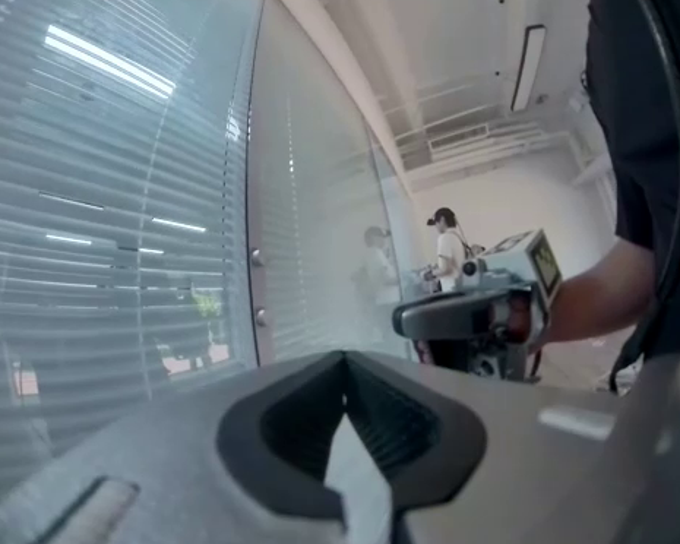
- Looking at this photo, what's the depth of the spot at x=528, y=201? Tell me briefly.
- Approximately 270.1 centimetres.
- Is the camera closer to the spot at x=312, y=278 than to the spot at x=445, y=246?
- Yes
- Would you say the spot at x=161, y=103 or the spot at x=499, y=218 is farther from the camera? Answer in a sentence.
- That would be the spot at x=499, y=218.
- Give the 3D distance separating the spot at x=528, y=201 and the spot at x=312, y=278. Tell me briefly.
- Approximately 383.7 centimetres.
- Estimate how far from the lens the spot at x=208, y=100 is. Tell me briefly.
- About 28.5 centimetres from the camera.
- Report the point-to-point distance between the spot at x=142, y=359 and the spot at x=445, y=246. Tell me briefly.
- Straight line: 183.2 centimetres.
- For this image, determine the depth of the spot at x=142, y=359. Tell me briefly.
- Looks like 19.1 centimetres.
